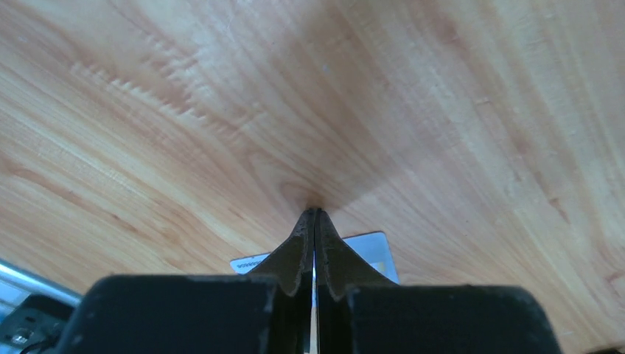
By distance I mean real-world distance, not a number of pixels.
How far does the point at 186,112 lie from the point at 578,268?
199mm

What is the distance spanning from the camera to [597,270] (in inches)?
6.34

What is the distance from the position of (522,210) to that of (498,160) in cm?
3.2

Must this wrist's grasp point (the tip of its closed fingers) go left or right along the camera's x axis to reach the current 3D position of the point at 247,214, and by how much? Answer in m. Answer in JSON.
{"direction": "left", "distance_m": 0.031}

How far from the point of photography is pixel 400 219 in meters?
0.146

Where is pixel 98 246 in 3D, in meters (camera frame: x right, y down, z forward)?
(-0.117, 0.035, 0.167)

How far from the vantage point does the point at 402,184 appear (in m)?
0.133

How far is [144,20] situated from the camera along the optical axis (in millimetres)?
99

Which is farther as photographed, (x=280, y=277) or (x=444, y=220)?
(x=444, y=220)

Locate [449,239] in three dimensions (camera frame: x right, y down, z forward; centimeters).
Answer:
(6.3, 2.8, 15.2)

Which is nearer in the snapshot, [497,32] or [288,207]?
[497,32]

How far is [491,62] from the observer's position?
0.101 metres

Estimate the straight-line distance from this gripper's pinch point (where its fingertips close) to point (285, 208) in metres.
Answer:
0.015

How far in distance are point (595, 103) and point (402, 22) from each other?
0.244 feet

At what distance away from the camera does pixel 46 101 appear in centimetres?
11.7

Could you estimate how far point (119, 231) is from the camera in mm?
160

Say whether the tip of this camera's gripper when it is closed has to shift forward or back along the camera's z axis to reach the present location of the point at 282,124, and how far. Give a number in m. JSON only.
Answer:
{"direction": "back", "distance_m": 0.031}

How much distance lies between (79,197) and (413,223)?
155 millimetres

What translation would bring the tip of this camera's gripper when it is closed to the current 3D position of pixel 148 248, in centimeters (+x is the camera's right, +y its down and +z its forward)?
(-8.8, 1.8, 1.7)

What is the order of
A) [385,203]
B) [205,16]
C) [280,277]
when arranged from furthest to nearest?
1. [385,203]
2. [205,16]
3. [280,277]

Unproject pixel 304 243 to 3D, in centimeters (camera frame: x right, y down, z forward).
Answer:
(-0.4, 2.0, 10.1)

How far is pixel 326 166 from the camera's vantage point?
12.9cm

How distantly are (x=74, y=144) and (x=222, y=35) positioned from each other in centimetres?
8.1

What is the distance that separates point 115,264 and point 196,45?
5.42 inches

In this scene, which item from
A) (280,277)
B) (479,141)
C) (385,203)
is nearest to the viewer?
(280,277)

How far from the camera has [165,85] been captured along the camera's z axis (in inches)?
4.39
